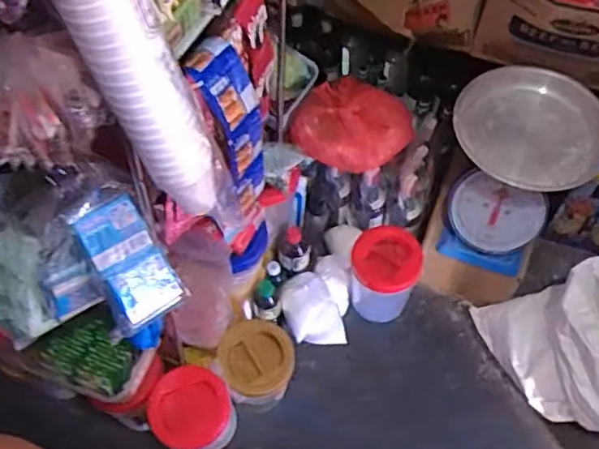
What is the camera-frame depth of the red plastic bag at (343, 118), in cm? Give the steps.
Edge pixels: (302, 99), (402, 149)
Real span parallel to the image plane ≈ 26.4 cm
Apparent span = √((402 − 302)² + (149 − 99)²) = 112 px
Focal length ≈ 630 px
Distance = focal length × real span / apparent span = 630 × 26.4 / 112 = 148.5 cm
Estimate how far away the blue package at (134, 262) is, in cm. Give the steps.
Edge pixels: (97, 205), (154, 319)
Real span parallel to the image plane ≈ 19.2 cm
Apparent span = √((154 − 97)² + (319 − 205)²) = 127 px
Distance = focal length × real span / apparent span = 630 × 19.2 / 127 = 95.2 cm
